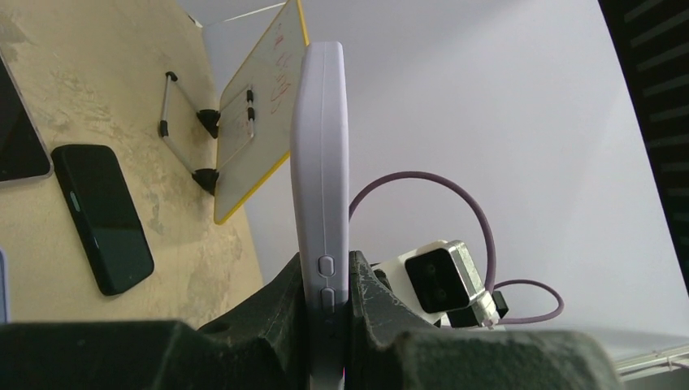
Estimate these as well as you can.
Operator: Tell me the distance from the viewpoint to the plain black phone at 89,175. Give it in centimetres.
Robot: 34.0 cm
